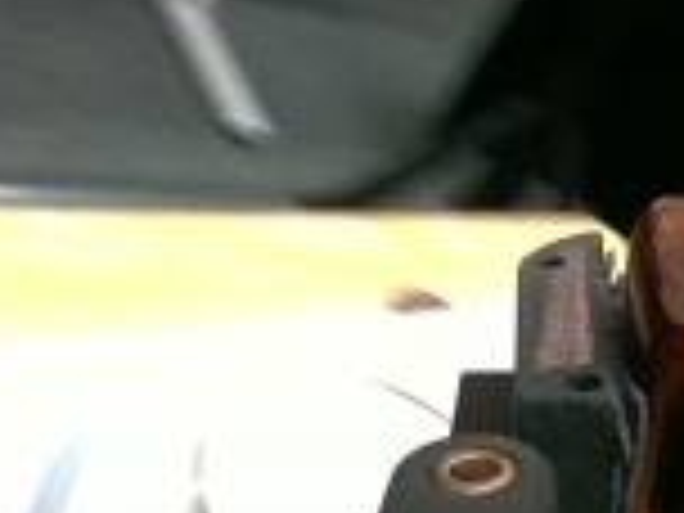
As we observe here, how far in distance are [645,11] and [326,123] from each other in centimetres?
64.4

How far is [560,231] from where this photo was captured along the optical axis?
0.712 metres

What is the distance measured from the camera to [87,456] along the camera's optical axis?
1.129 ft

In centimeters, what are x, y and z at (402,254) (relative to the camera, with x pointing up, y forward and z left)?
(0.1, 59.7, -3.9)

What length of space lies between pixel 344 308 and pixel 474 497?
18.29 inches

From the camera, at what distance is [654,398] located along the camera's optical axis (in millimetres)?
80

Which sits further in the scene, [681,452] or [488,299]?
[488,299]

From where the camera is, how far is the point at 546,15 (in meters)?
1.554

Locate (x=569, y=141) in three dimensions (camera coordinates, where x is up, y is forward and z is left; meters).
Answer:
(0.187, 1.554, -0.371)

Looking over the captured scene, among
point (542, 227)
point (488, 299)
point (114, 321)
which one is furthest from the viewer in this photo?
point (542, 227)

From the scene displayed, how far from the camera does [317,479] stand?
0.351 m

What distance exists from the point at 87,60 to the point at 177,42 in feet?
0.679

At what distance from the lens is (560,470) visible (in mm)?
78

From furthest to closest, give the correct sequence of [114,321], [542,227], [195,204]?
[195,204] > [542,227] > [114,321]

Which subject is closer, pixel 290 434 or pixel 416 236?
pixel 290 434

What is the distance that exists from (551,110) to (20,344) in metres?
1.281

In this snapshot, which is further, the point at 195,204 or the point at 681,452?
the point at 195,204

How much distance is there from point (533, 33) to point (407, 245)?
1068mm

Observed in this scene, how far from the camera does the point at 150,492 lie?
1.189ft

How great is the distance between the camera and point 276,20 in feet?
6.781

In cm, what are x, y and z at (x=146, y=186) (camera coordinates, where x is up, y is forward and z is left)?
(9.9, 148.0, 26.9)

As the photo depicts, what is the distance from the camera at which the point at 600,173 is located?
1.517m

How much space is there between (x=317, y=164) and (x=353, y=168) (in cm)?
7.8
